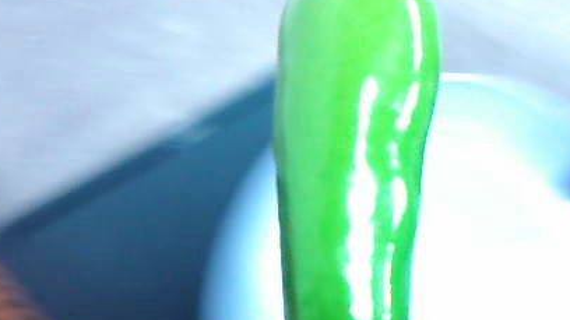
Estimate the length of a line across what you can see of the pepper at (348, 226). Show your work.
Real span ≈ 2.3 cm
Edges: (280, 224), (416, 229)
Apparent span = √((416 - 280)² + (229 - 224)²) = 136 px
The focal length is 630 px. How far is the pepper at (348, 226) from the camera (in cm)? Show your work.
Depth = focal length × real span / apparent span = 630 × 2.3 / 136 = 10.7 cm
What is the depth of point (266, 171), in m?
0.422
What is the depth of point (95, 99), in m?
0.430
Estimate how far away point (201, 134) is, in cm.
42.7
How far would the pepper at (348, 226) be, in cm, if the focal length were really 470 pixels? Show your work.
Depth = focal length × real span / apparent span = 470 × 2.3 / 136 = 7.9 cm
